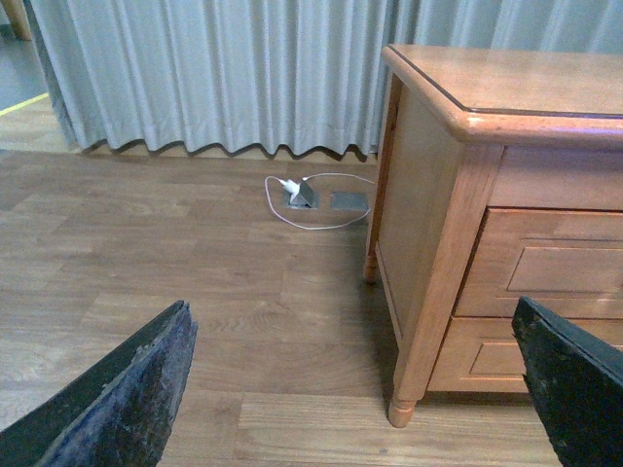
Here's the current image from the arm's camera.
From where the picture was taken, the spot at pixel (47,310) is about 32.7 inches away.
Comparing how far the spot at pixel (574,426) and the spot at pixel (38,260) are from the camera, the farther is the spot at pixel (38,260).
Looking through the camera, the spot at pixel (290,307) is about 34.0 inches away.
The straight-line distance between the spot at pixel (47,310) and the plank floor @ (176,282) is 10.7 inches.
